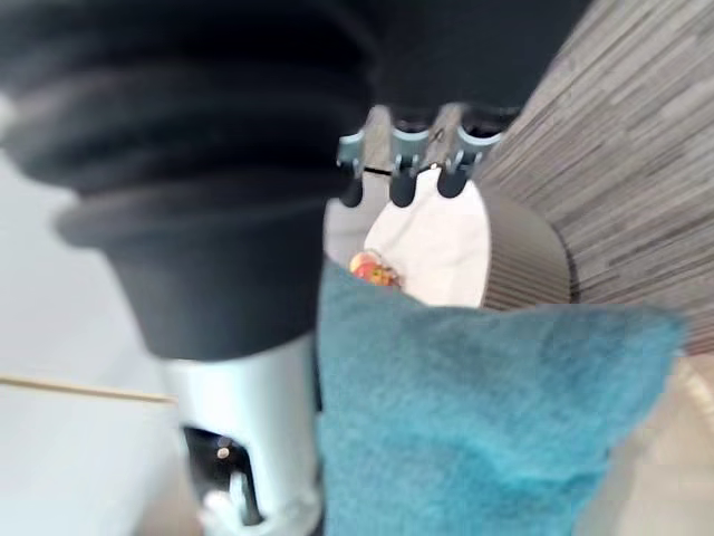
Out of point column 52, row 335 and point column 161, row 310, closest to the camera is point column 161, row 310.
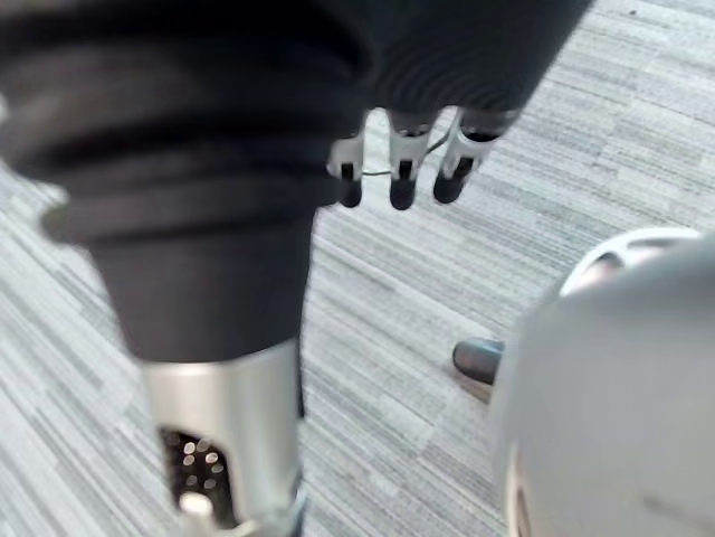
Out of point column 355, row 465 and point column 246, row 99, closest to the camera is point column 246, row 99.
